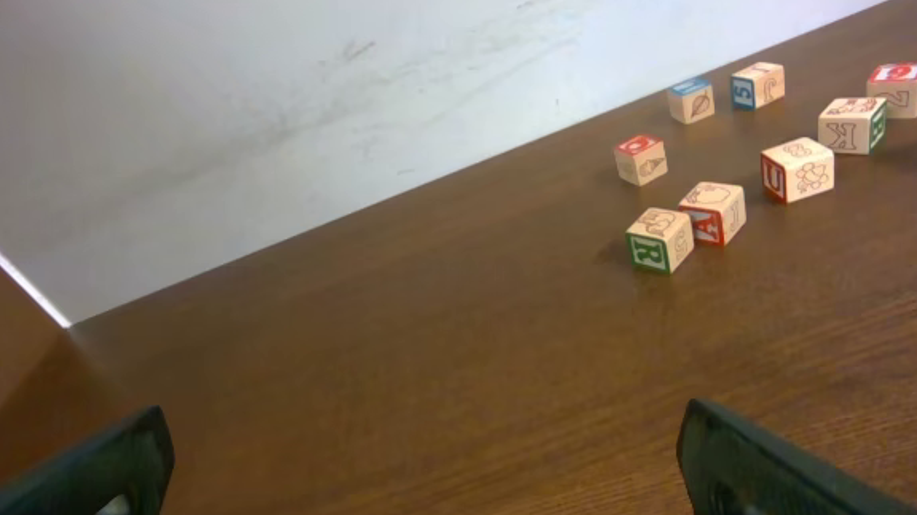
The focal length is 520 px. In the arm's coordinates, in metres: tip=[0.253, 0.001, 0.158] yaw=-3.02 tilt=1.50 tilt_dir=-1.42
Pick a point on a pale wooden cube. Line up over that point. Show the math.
Pale wooden cube: at (712, 204)
Where the gripper would land: below the image
Gap right in the image ≈ 0.148 m
Gap up in the image ≈ 0.243 m
Image right, in the arm's axes = (cos(yaw), sin(yaw)) = (cos(-3.02), sin(-3.02)) = (-0.993, -0.121)
Image up, in the arm's axes = (-sin(yaw), cos(yaw)) = (0.121, -0.993)
Move = gap right * image right + gap up * image up = 0.148 * (-0.993, -0.121) + 0.243 * (0.121, -0.993) = (-0.118, -0.259) m
Goal = tip + move = (0.253, 0.001) + (-0.118, -0.259) = (0.135, -0.258) m
Length of the move = sqrt((-0.118)^2 + (-0.259)^2) = 0.285 m
Lined up before moving (within 0.02 m)? 0.285 >= 0.02, so no
